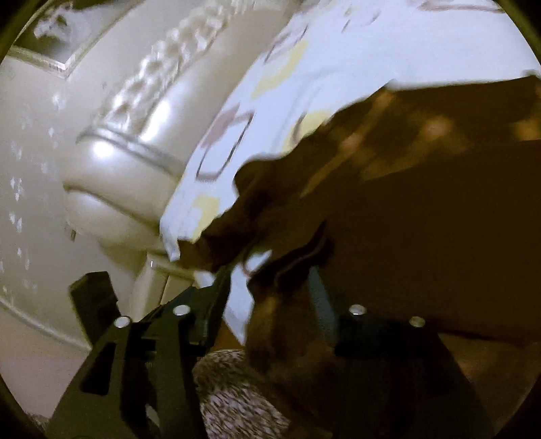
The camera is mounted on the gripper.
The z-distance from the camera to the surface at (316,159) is 22.7 cm.
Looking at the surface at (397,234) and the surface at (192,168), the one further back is the surface at (192,168).
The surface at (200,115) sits 78.8 cm from the camera.
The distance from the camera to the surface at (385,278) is 12.3 cm.
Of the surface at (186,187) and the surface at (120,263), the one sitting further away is the surface at (120,263).
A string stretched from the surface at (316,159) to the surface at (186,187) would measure 55.3 cm.
